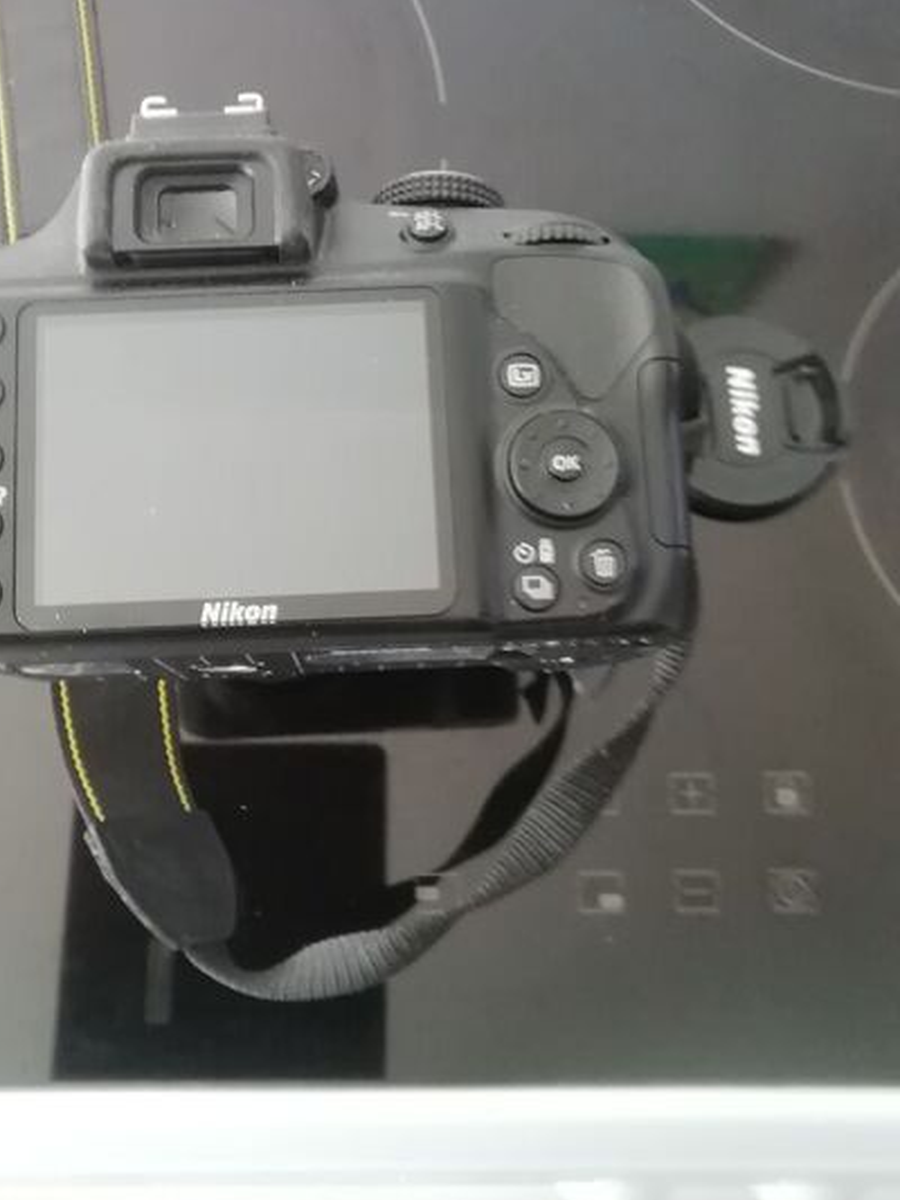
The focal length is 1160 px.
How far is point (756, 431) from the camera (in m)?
0.302
